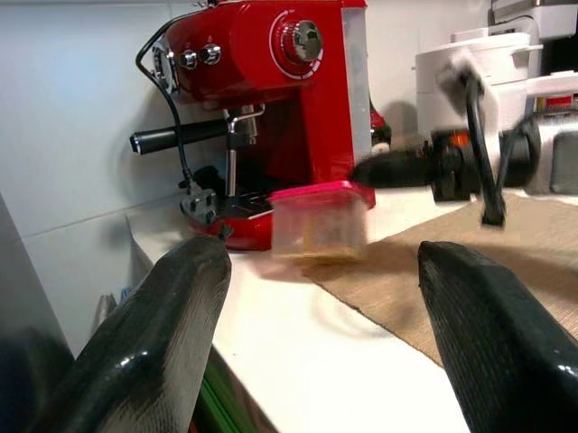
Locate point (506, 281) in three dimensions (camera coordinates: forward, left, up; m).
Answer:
(0.071, -0.042, -0.012)

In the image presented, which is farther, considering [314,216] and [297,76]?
[297,76]

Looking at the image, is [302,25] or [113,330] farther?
[302,25]

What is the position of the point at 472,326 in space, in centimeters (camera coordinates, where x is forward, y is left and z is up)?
(7.1, -3.5, -2.1)

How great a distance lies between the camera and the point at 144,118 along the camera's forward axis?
584 mm

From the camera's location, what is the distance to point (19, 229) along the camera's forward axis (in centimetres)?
51.4

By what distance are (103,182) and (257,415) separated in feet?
1.509

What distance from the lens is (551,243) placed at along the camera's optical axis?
1.195 feet

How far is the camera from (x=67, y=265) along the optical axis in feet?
1.837

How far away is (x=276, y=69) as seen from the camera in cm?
42.1

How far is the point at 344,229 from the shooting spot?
1.156 feet

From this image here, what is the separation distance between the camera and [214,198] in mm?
465

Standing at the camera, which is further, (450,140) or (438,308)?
(450,140)

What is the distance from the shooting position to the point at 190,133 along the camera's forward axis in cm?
47.8

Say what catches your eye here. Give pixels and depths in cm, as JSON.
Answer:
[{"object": "pink lid", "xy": [314, 189], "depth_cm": 36.1}]

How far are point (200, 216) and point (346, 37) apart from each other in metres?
0.295

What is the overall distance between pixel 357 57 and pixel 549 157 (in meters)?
0.303

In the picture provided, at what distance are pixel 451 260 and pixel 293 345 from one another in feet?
0.721
